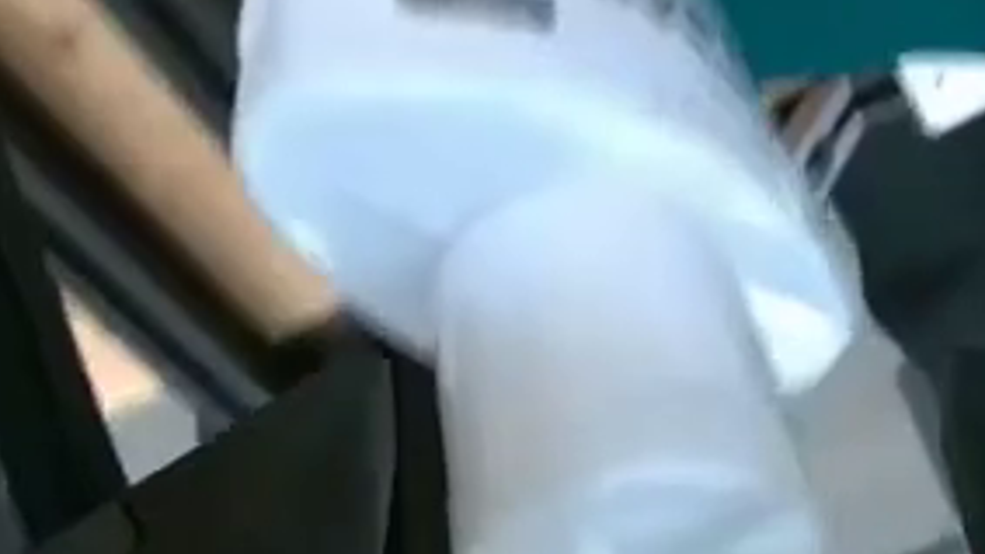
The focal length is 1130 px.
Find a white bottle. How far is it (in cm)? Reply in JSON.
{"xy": [506, 148], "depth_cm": 11.9}
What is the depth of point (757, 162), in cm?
12.9
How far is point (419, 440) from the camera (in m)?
0.24
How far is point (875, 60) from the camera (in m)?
0.26
